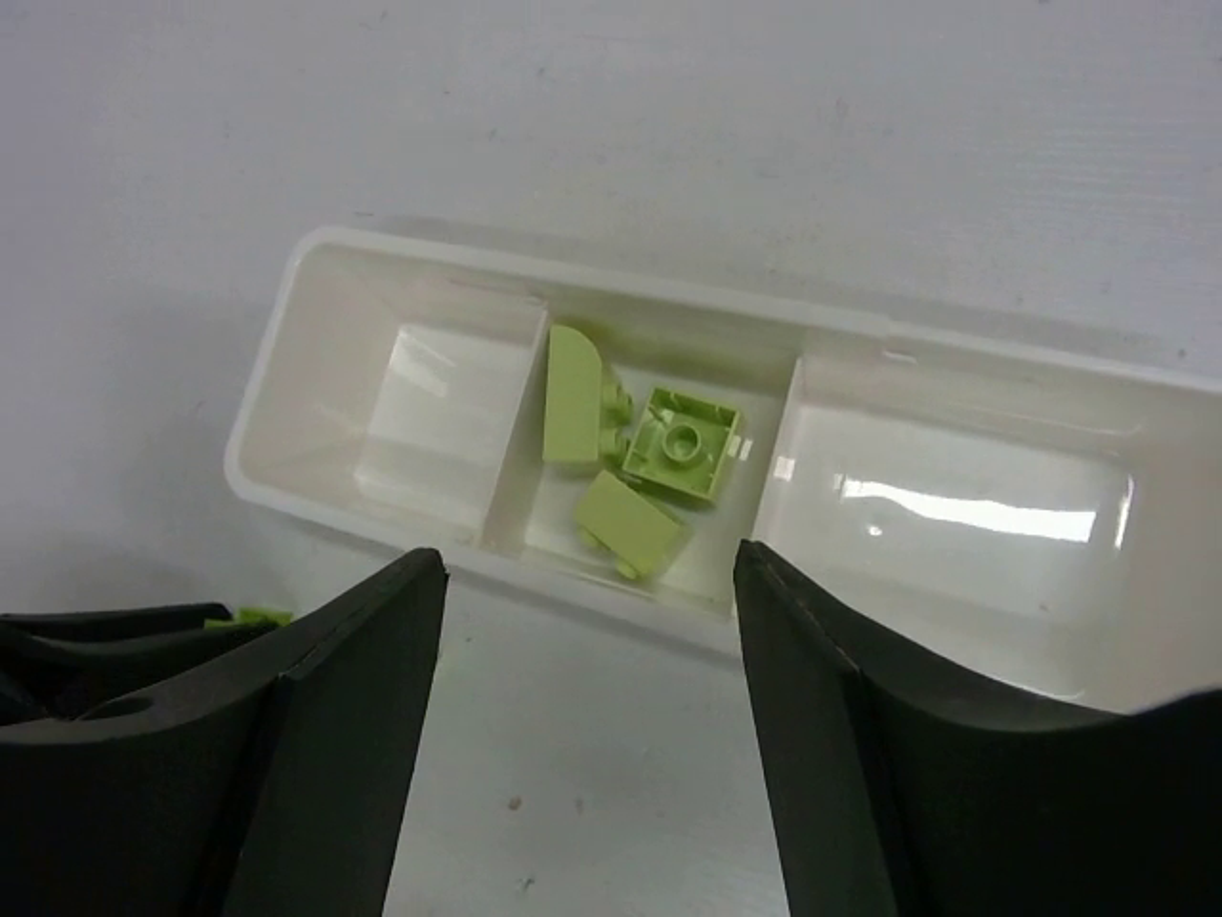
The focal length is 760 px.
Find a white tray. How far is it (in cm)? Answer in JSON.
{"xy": [1012, 501], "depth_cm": 24.2}
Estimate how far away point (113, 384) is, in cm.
35.5
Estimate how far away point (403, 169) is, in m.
0.330
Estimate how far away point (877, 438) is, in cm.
25.5
